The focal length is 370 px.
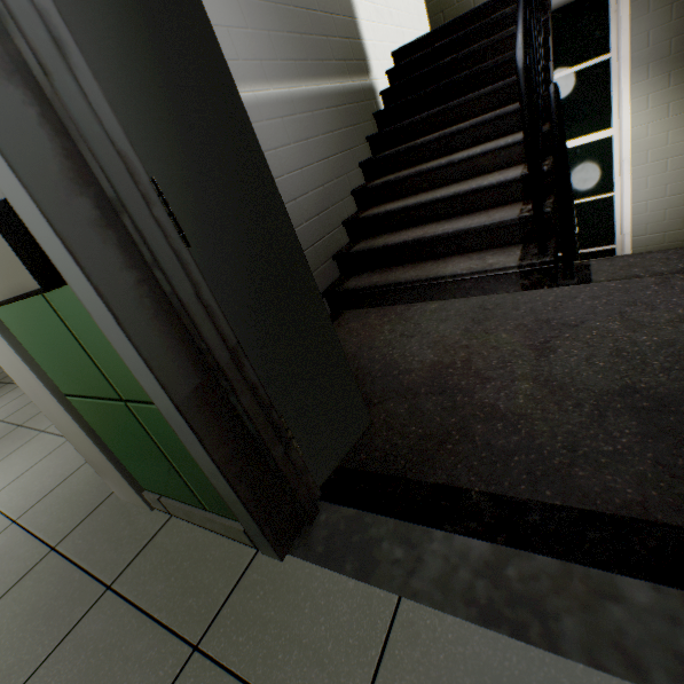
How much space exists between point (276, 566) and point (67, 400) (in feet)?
3.08

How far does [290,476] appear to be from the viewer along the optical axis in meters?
1.15

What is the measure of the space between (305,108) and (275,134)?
1.57 feet

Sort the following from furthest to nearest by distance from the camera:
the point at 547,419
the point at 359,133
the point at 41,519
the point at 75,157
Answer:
1. the point at 359,133
2. the point at 41,519
3. the point at 547,419
4. the point at 75,157

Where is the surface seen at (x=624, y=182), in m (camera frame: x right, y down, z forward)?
(3.94, -2.22, 5.06)

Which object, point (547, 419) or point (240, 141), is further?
point (547, 419)

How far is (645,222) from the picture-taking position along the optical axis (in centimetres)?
523

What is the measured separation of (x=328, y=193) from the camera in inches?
113

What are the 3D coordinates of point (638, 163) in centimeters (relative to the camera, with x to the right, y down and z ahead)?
(401, -242, 490)

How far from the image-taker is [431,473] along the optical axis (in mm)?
1233

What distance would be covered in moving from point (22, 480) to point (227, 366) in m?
2.17

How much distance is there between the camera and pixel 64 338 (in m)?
1.02

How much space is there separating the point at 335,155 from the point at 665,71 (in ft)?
14.8

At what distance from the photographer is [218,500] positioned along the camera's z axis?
119cm

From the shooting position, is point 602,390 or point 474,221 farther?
point 474,221

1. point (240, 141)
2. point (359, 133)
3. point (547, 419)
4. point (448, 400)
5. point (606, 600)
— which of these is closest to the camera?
point (606, 600)

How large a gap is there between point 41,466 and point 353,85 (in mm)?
3779

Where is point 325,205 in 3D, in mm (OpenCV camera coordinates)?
(-122, -1062, 2828)

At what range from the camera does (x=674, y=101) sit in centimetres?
445

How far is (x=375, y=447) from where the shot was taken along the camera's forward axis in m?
1.43

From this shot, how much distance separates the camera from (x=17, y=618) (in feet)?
4.33

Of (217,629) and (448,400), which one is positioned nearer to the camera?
(217,629)

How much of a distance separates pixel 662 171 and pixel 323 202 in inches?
197
